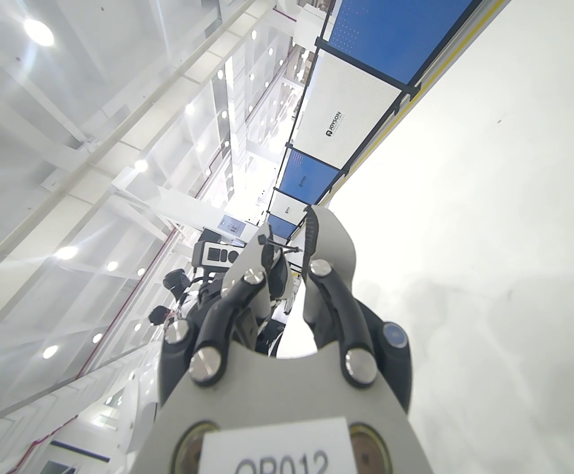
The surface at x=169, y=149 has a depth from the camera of 5.806 metres.
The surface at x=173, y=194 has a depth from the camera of 5.511 metres.
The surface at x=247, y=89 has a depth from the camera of 6.786 metres.
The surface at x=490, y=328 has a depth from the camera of 0.139 metres.
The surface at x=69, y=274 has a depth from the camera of 4.472 metres.
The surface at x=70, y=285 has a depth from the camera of 4.575 metres.
